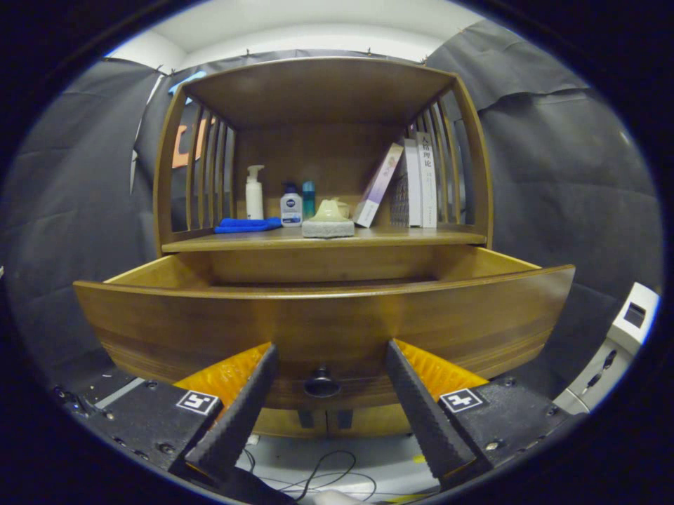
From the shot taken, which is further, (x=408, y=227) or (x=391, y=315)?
(x=408, y=227)

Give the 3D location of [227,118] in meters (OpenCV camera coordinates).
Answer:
(-0.320, -0.460, 0.492)

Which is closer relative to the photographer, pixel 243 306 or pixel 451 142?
pixel 243 306

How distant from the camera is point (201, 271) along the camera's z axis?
365 mm

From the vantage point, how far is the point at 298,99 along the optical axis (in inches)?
17.81

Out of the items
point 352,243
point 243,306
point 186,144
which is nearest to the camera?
point 243,306

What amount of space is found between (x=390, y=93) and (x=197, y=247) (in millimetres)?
584

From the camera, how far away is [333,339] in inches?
5.58

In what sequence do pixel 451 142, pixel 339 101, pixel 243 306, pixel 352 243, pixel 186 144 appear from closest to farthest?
pixel 243 306, pixel 352 243, pixel 451 142, pixel 339 101, pixel 186 144

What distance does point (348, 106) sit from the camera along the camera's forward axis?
1.654 ft

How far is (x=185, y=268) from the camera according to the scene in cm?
31.3

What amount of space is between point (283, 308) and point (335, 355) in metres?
0.06

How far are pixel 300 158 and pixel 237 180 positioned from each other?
0.674 ft

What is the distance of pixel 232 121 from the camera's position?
52.5 centimetres

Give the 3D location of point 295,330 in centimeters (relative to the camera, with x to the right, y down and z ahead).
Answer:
(-2.7, 5.9, 13.9)

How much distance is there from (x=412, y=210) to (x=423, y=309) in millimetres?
390

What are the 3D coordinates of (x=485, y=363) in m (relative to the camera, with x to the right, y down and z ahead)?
(0.152, 0.128, 0.163)

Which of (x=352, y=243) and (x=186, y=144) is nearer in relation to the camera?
(x=352, y=243)

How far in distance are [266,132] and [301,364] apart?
703 mm

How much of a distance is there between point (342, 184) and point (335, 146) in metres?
0.14

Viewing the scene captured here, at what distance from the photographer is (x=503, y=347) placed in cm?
16.1

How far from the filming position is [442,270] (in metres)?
0.40

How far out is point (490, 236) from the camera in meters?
0.29
